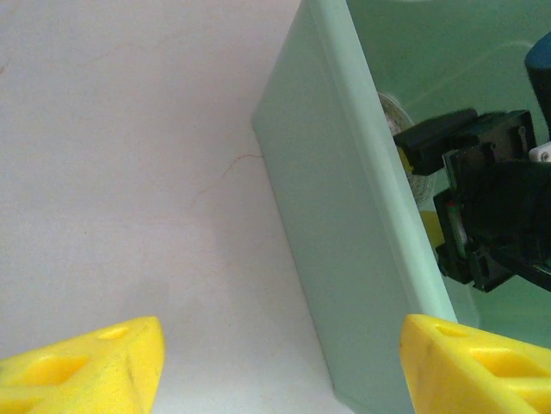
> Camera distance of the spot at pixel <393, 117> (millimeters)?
364 mm
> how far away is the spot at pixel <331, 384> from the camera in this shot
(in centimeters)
31.3 cm
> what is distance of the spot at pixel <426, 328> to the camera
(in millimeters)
80 mm
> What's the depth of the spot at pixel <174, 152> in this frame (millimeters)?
313 mm
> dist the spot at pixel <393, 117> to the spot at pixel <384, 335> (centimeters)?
24.3 cm
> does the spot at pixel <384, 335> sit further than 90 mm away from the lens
Yes
